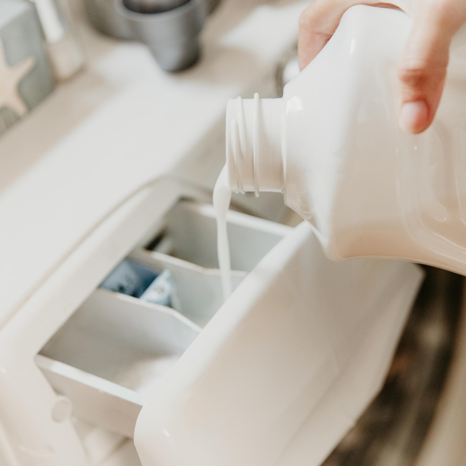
What's the as-the-crow-flies distance from the pouring liquid stream at (x=221, y=228) to the detergent drawer at (x=147, y=328) (cm)? No need to be exact.
7
What's the distance from my viewpoint to the detergent drawer (cm)? No need to be exact.
49
Longest visible extent of the pouring liquid stream (cm)? No need to be exact.
7
What's the distance to the pouring liquid stream from the camera position (cm)? No need to be exact.
47
